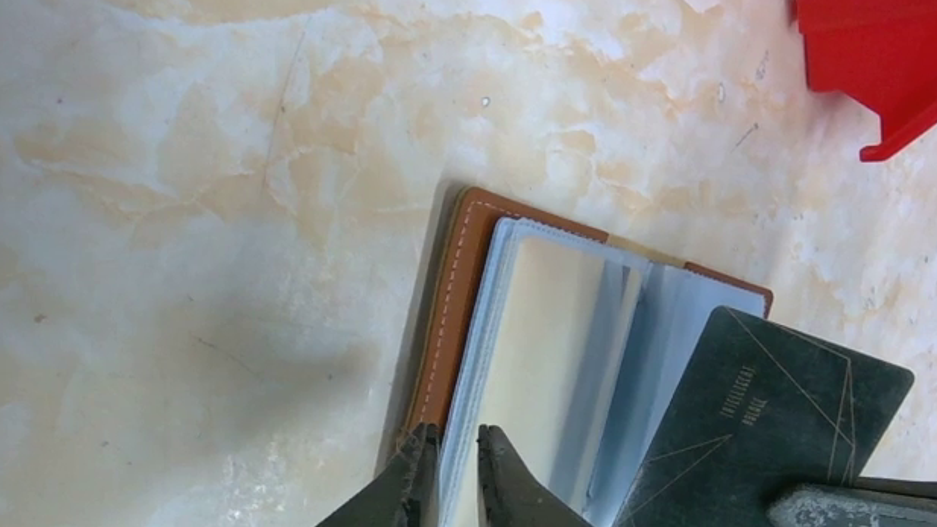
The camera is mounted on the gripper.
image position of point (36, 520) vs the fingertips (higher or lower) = lower
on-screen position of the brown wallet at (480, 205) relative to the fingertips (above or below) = above
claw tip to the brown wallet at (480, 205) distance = 6.2 centimeters
